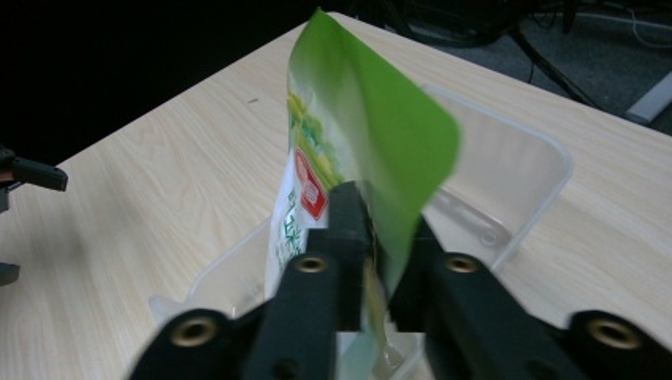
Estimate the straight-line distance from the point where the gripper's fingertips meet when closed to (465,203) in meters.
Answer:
0.205

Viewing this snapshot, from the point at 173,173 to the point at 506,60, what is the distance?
1.404 metres

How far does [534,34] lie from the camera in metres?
1.431

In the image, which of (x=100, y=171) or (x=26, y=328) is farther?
(x=100, y=171)

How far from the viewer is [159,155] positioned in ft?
1.351

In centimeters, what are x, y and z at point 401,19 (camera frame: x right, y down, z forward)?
(26.1, -66.9, 135.0)

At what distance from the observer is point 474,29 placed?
1442 mm

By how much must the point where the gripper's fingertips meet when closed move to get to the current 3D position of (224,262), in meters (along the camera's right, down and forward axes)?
(-0.087, 0.045, 0.131)

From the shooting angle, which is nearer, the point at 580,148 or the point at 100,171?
the point at 580,148

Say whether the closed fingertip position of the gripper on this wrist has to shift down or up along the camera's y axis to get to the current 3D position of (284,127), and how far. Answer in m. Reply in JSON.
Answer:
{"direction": "up", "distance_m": 0.079}

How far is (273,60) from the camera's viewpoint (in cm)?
49.8

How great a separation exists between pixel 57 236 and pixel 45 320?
0.096m

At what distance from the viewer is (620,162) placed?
29.2cm

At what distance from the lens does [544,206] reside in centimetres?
17.9

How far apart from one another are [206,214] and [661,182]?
0.395 m

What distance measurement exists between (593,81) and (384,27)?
2.643 ft

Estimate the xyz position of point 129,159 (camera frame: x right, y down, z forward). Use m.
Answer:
(-0.251, -0.037, 0.418)

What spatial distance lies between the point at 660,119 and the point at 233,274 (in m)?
1.369

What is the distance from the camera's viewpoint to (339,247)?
7.9 cm

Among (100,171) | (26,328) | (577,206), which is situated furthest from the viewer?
(100,171)

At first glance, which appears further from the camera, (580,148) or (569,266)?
(580,148)

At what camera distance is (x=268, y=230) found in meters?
0.258

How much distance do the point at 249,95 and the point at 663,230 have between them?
1.425 feet

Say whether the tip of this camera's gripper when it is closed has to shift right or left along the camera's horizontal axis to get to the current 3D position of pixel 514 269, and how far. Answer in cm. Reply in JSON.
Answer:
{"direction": "right", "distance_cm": 12.3}

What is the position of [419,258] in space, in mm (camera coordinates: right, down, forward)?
(19, 16, 79)

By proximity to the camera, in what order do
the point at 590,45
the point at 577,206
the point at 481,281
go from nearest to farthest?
the point at 481,281 < the point at 577,206 < the point at 590,45

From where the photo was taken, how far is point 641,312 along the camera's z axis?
8.74 inches
